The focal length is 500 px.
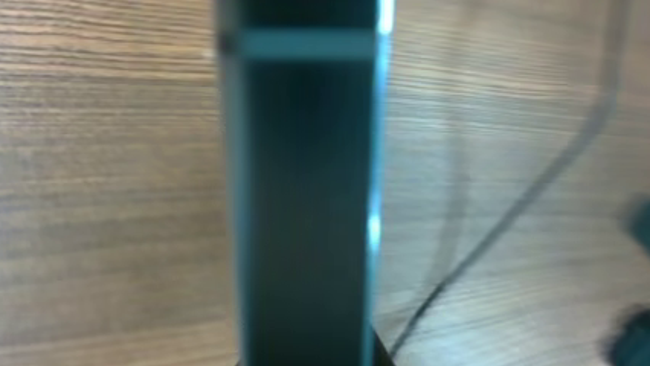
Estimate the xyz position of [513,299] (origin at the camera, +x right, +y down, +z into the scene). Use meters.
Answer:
(0.138, 0.086, 0.365)

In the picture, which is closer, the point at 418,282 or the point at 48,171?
the point at 48,171

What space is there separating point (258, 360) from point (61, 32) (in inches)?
7.68

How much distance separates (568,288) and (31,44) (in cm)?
39.5

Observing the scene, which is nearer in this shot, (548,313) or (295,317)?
(295,317)

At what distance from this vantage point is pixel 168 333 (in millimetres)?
250

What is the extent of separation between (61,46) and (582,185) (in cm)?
35.6

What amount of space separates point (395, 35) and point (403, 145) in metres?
0.063

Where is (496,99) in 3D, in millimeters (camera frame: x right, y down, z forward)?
(111, -54, 318)

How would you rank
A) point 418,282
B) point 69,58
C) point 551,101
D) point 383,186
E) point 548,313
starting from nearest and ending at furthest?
point 69,58 → point 383,186 → point 418,282 → point 551,101 → point 548,313

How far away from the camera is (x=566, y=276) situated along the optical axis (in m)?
0.390

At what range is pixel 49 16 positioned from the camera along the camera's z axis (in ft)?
0.650

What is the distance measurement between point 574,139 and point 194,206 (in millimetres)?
278

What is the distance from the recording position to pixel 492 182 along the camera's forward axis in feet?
1.088

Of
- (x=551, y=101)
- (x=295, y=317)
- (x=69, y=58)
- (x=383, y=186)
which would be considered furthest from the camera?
(x=551, y=101)

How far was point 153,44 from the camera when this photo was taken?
0.717 feet

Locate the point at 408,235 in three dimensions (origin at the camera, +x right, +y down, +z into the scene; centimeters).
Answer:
(5.1, 3.2, 30.7)

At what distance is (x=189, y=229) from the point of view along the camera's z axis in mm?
244

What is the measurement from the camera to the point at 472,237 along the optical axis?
1.092 feet

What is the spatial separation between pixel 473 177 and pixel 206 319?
0.611ft

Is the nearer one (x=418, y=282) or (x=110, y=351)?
(x=110, y=351)

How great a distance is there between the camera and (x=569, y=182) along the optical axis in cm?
36.8

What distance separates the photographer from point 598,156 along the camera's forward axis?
0.378 metres
